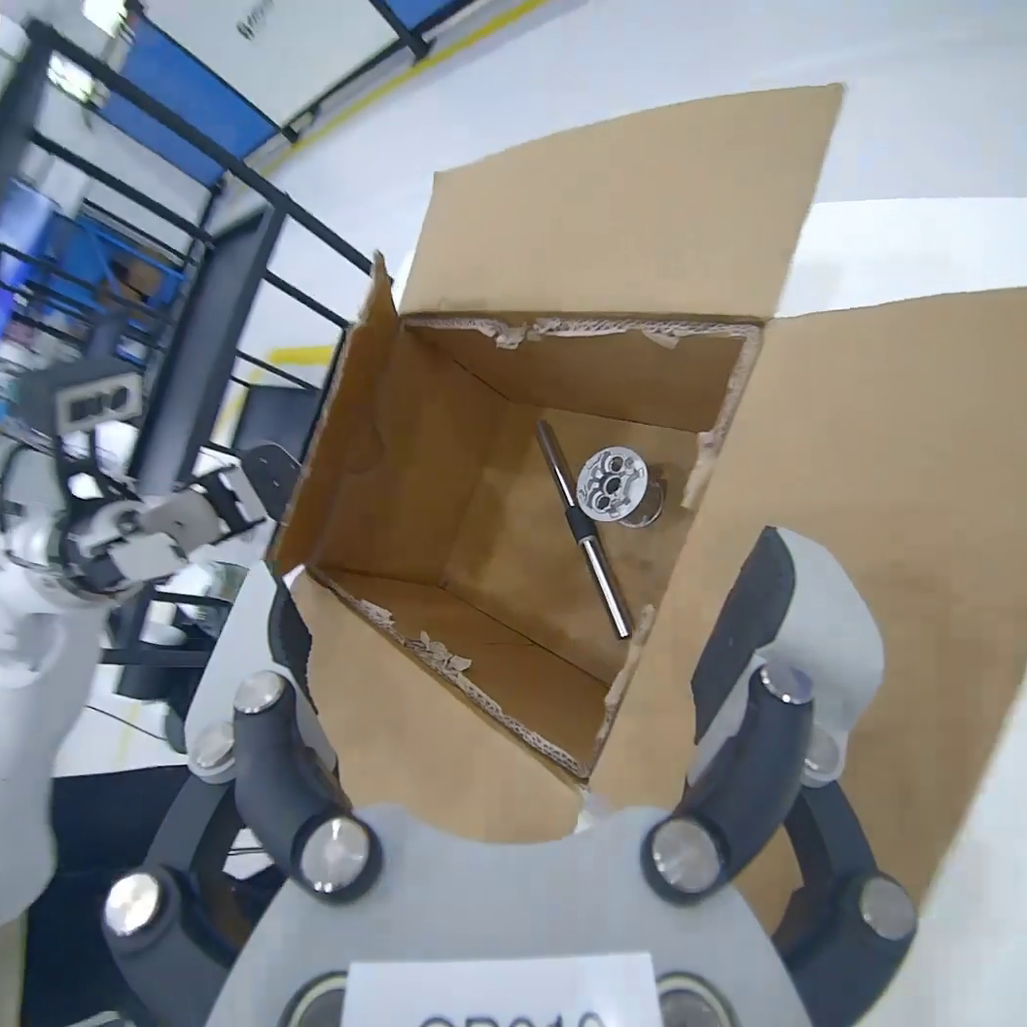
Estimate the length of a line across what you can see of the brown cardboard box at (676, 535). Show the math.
Real size ~ 34.9 cm
Edge pixels: (589, 787), (832, 87)
Size in pixels = sqrt((832 - 589)**2 + (787 - 87)**2) = 741 px
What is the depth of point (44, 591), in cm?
29.1
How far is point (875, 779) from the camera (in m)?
0.142
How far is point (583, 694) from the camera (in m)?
0.332
